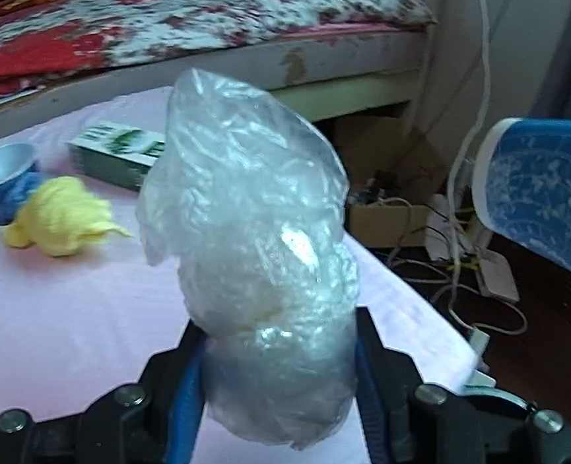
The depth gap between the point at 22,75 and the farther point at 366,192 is 0.56 m.
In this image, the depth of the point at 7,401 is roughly 0.20 m.
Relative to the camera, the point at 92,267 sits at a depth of 0.29 m.
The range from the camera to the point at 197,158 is 0.09 m.
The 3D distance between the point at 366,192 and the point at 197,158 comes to 0.98 m.
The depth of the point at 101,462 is 0.06 m.
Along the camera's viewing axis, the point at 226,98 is 0.10 m out.
